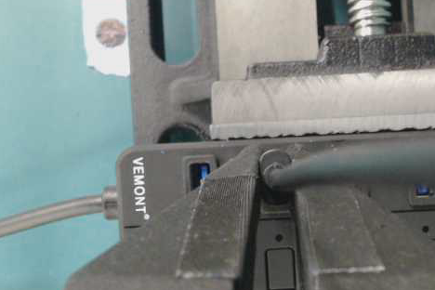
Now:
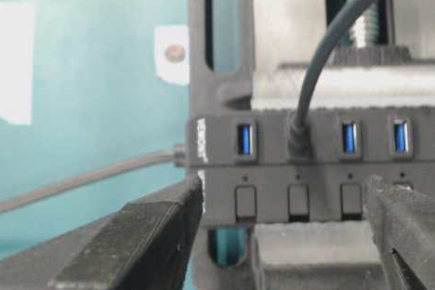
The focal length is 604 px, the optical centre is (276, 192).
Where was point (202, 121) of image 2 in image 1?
[139, 161]
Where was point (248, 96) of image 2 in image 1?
[209, 101]
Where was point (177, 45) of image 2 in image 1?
[114, 20]
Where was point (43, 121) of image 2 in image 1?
out of view
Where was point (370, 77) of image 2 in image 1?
[380, 85]
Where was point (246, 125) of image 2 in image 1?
[203, 164]
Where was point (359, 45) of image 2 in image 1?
[363, 29]
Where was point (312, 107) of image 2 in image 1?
[297, 133]
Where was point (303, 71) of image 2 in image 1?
[283, 78]
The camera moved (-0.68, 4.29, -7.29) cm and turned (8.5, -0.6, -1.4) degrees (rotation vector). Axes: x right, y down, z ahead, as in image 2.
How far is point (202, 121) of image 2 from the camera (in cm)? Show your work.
In image 1: (139, 161)
Lens distortion: small
With the camera's turn undone = (139, 161) rotated by (-8.5, 0.6, 1.4) degrees = (145, 248)
Disparity in y = 248 − 121 = 127 px
Pixels from centre = 248 − 192 = 56 px
Depth = (focal length × move down − pixels from centre × move ahead) / disparity = (604 × 4.29 − 56 × (-7.29)) / 127 = (2591.16 − (-408.24)) / 127 = 2999.4 / 127 = 23.6 cm
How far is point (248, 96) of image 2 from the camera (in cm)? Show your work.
In image 1: (209, 101)
Lens distortion: small
With the camera's turn undone = (209, 101) rotated by (-8.5, 0.6, 1.4) degrees = (217, 190)
Disparity in y = 190 − 96 = 94 px
Pixels from centre = 190 − 192 = -2 px
Depth = (focal length × move down − pixels from centre × move ahead) / disparity = (604 × 4.29 − (-2) × (-7.29)) / 94 = (2591.16 − 14.58) / 94 = 2576.58 / 94 = 27.4 cm
